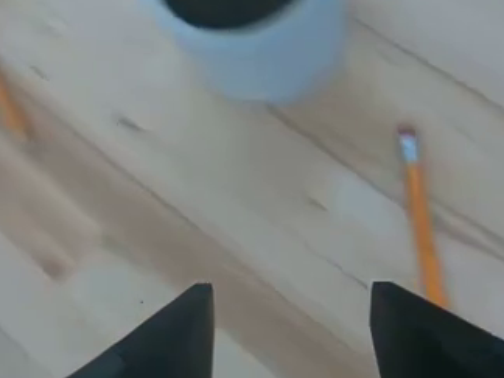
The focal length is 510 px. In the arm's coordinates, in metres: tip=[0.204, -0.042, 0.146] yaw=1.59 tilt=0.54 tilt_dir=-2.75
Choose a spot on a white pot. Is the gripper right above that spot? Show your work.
White pot: at (265, 61)
Where the gripper would land: (334, 289)
Offset right in the image ≈ -0.028 m
Offset up in the image ≈ 0.108 m
Image right, in the arm's axes = (cos(yaw), sin(yaw)) = (cos(1.59), sin(1.59)) = (-0.019, 1.000)
Image up, in the arm's axes = (-sin(yaw), cos(yaw)) = (-1.000, -0.019)
Move = offset right · image right + offset up · image up = -0.028 · (-0.019, 1.000) + 0.108 · (-1.000, -0.019) = (-0.107, -0.030) m
Goal = tip + move = (0.204, -0.042) + (-0.107, -0.030) = (0.097, -0.072) m
Distance to move = √((-0.107)² + (-0.030)²) = 0.111 m
Lined up (within 0.02 m)? 0.111 ≥ 0.02, so no
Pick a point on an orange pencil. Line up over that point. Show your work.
Orange pencil: at (13, 114)
Where the gripper would land: (334, 289)
Offset right in the image ≈ -0.200 m
Offset up in the image ≈ 0.110 m
Image right, in the arm's axes = (cos(yaw), sin(yaw)) = (cos(1.59), sin(1.59)) = (-0.019, 1.000)
Image up, in the arm's axes = (-sin(yaw), cos(yaw)) = (-1.000, -0.019)
Move = offset right · image right + offset up · image up = -0.200 · (-0.019, 1.000) + 0.110 · (-1.000, -0.019) = (-0.106, -0.202) m
Goal = tip + move = (0.204, -0.042) + (-0.106, -0.202) = (0.098, -0.244) m
Distance to move = √((-0.106)² + (-0.202)²) = 0.228 m
Already lined up (within 0.02 m)? 0.228 ≥ 0.02, so no
